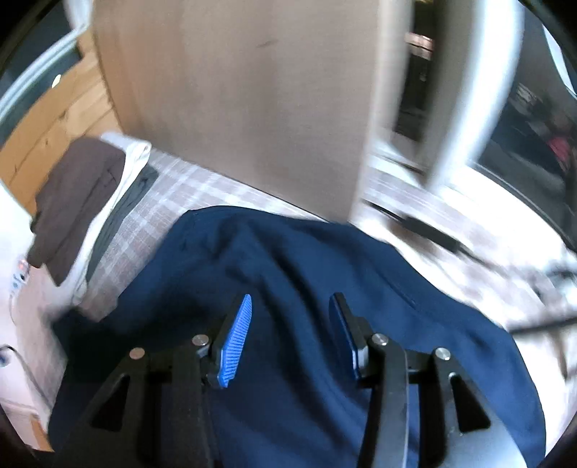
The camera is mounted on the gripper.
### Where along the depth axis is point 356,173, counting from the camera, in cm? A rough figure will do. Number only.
19

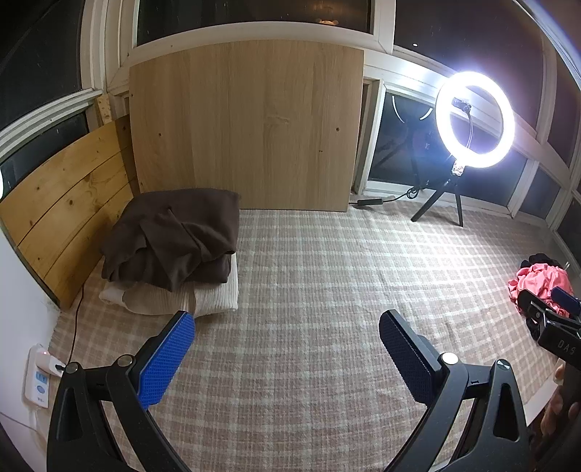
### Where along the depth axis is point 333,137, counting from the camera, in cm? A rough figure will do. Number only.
45

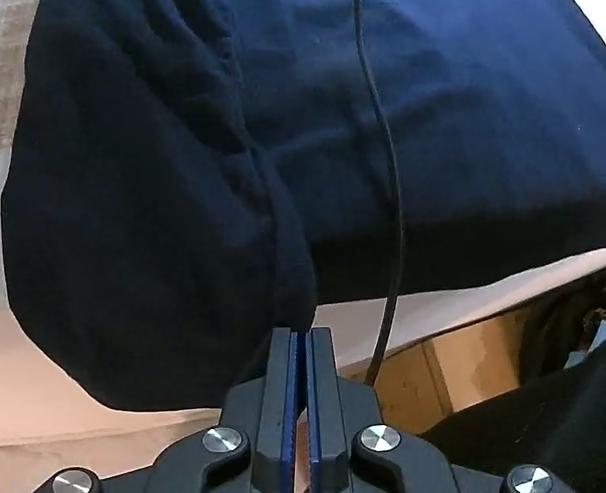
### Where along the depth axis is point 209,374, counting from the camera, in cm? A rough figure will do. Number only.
18

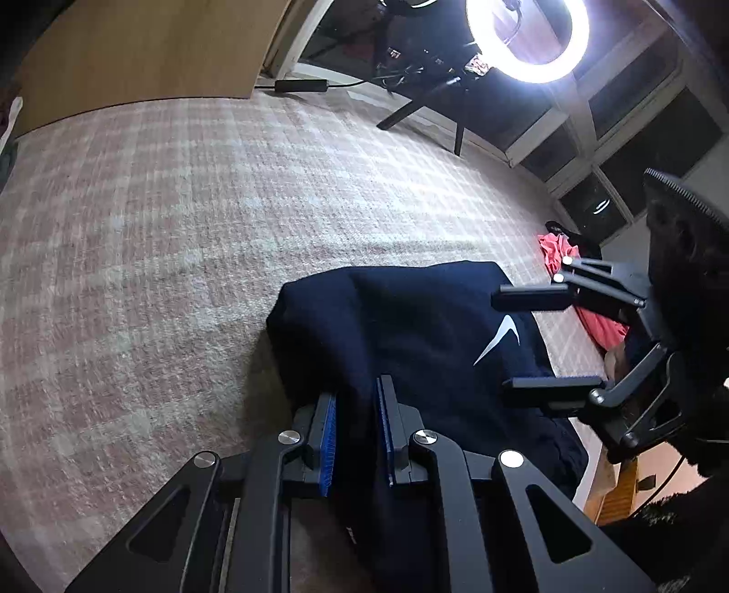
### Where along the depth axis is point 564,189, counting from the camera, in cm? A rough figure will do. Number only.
131

